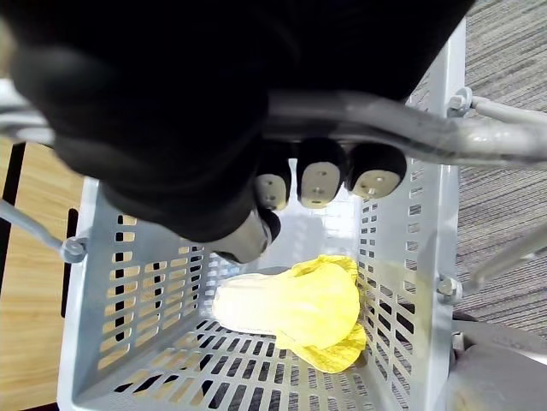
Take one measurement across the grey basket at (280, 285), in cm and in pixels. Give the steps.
Physical size ≈ 26.4 cm
Edge pixels: (70, 285), (436, 285)
Apparent size = 436 − 70 = 366 px
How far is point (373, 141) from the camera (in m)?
0.079
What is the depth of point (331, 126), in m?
0.073
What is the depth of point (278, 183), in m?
0.091
